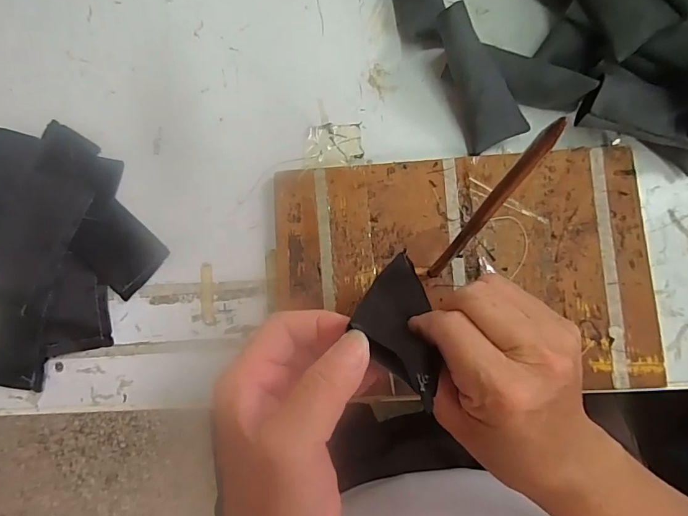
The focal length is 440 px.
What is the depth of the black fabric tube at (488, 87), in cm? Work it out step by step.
Endpoints: (441, 12), (501, 142)
Actual span ≈ 10.9 cm
Apparent span = √((501 - 441)² + (142 - 12)²) = 143 px
Depth = focal length × actual span / apparent span = 440 × 10.9 / 143 = 33.5 cm
